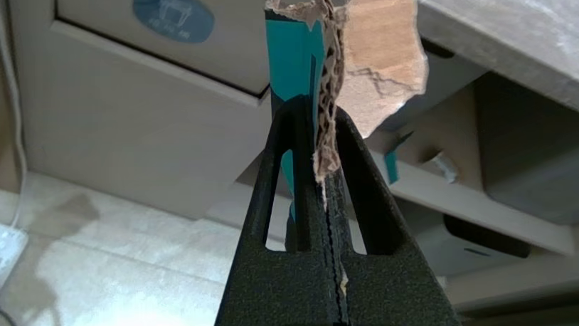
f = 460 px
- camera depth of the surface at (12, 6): 52.8 cm.
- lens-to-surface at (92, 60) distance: 60.9 cm.
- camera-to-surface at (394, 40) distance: 14.2 cm.
